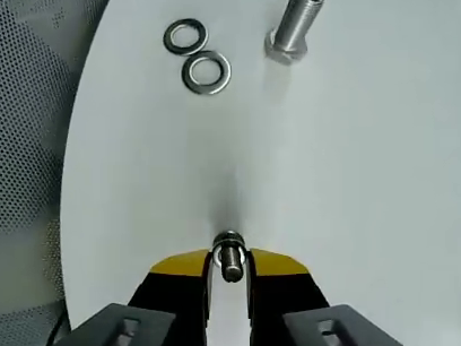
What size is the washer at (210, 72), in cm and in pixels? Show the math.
True size ≈ 3.6 cm
Edges: (182, 72), (231, 72)
Size in pixels = 231 − 182 = 49 px
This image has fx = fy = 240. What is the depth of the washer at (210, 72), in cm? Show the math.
Distance from the camera = focal length × true size / size in pixels = 240 × 3.6 / 49 = 17.6 cm
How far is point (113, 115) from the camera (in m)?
0.168
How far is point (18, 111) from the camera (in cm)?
14.0
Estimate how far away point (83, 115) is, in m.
0.168
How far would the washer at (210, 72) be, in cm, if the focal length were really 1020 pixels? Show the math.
Distance from the camera = focal length × true size / size in pixels = 1020 × 3.6 / 49 = 74.9 cm
